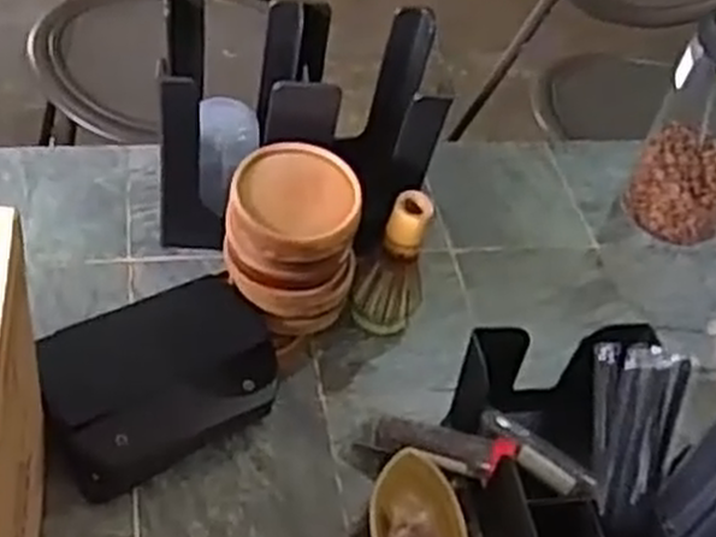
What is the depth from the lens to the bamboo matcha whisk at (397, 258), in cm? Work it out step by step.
Edge pixels: (430, 198), (368, 333)
Real span across the view ≈ 12.1 cm
Span in the image = sqrt((430 - 368)^2 + (333 - 198)^2) = 149 px
Focal length ≈ 930 px
Depth = focal length * real span / span in the image = 930 * 12.1 / 149 = 75.5 cm
